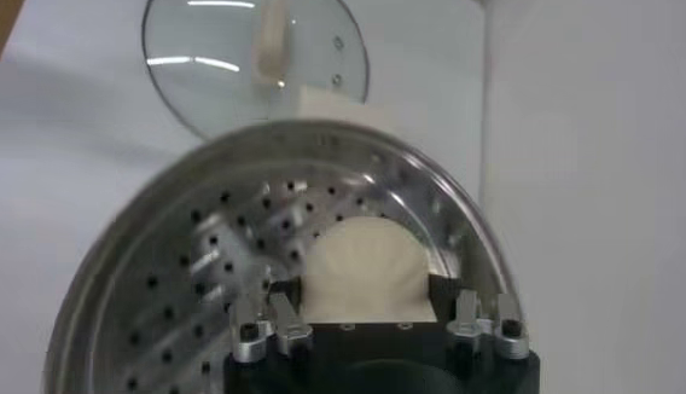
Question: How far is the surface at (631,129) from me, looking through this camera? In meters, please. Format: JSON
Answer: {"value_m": 0.413}

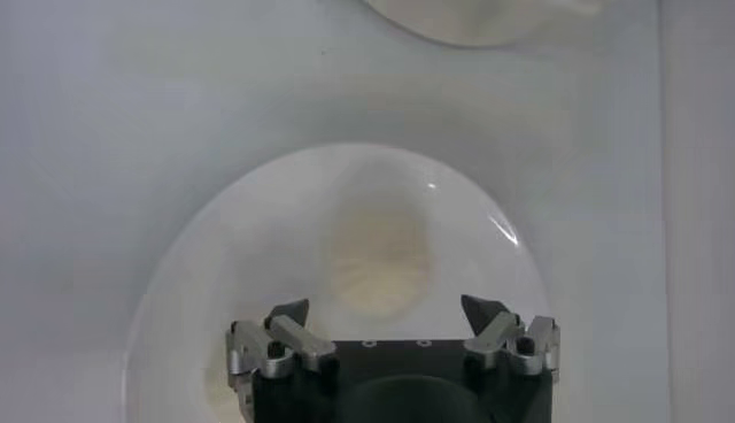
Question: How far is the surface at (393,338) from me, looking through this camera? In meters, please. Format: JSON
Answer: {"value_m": 0.297}

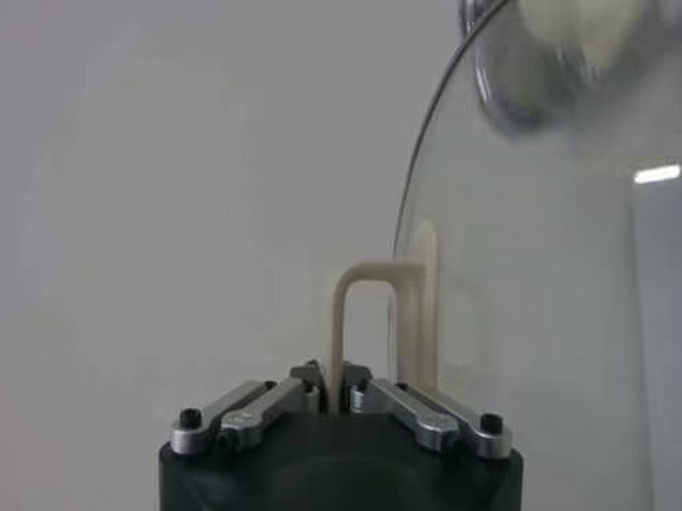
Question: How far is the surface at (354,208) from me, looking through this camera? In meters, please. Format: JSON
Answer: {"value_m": 0.491}

